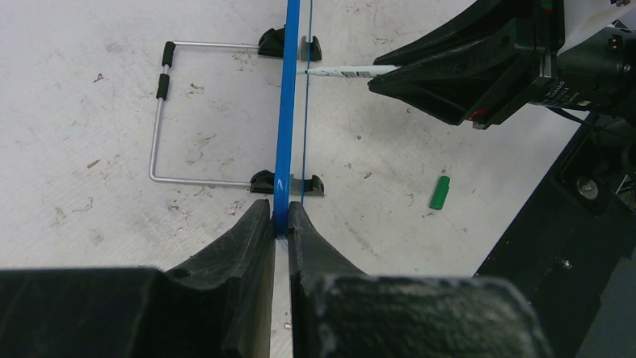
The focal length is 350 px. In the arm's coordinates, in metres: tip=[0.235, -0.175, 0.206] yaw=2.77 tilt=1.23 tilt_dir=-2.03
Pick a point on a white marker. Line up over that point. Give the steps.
White marker: at (344, 71)
Where the gripper would land: (279, 208)
Offset right in the picture ≈ 0.072 m
Offset up in the picture ≈ 0.145 m
Picture right, in the arm's axes = (cos(yaw), sin(yaw)) = (cos(2.77), sin(2.77)) = (-0.932, 0.363)
Picture up, in the arm's axes = (-sin(yaw), cos(yaw)) = (-0.363, -0.932)
Move = offset right × picture right + offset up × picture up = 0.072 × (-0.932, 0.363) + 0.145 × (-0.363, -0.932) = (-0.120, -0.109) m
Target = tip + move = (0.235, -0.175) + (-0.120, -0.109) = (0.115, -0.284) m
Distance to move = √((-0.120)² + (-0.109)²) = 0.162 m
Lined up already (within 0.02 m)? 0.162 ≥ 0.02, so no
